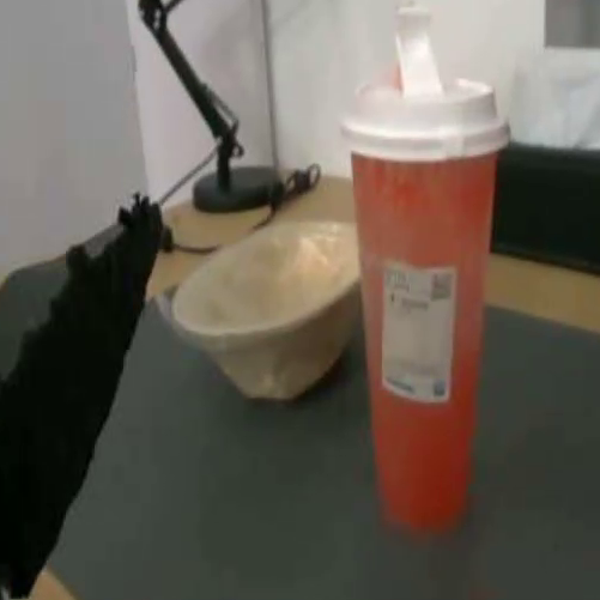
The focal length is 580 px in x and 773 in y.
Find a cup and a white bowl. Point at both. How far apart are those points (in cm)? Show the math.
Cup: at (426, 137), depth ≈ 27.5 cm
White bowl: at (291, 316), depth ≈ 40.4 cm
Offset across the image ≈ 11.1 cm
Depth offset = 40.4 - 27.5 = 12.9 cm
Distance = √(offset across the image² + depth offset²) = √(11.1² + 12.9²) = 17.0 cm
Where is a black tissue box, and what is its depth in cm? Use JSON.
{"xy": [575, 208], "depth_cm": 62.6}
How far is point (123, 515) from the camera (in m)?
0.366
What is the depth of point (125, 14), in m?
1.283
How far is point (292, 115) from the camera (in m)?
1.100
